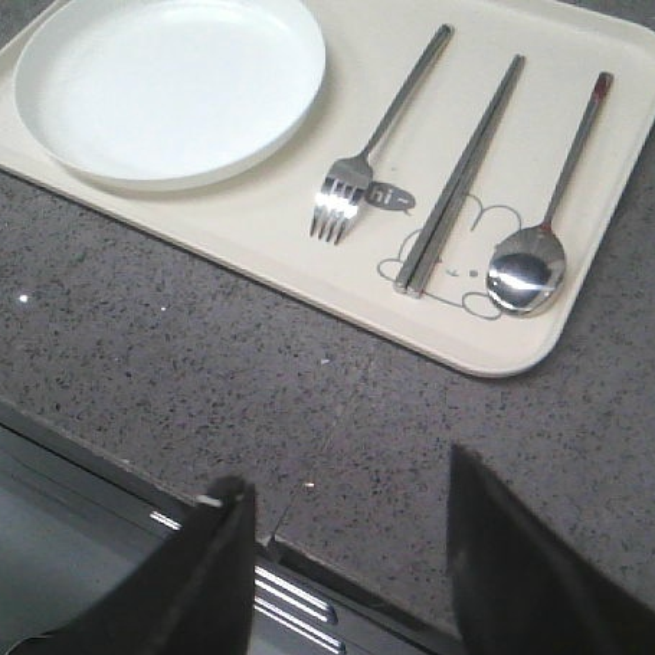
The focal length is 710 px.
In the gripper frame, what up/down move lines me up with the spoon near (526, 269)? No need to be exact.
Down: 1 in.
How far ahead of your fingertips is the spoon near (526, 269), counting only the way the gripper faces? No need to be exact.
Roughly 10 in.
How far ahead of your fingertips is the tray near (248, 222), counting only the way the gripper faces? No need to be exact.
Roughly 11 in.
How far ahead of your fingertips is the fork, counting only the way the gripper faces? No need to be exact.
Roughly 11 in.
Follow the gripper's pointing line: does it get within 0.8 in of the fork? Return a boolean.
True
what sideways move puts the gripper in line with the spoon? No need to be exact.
Right: 3 in.
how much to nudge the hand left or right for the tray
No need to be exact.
Left: 2 in.
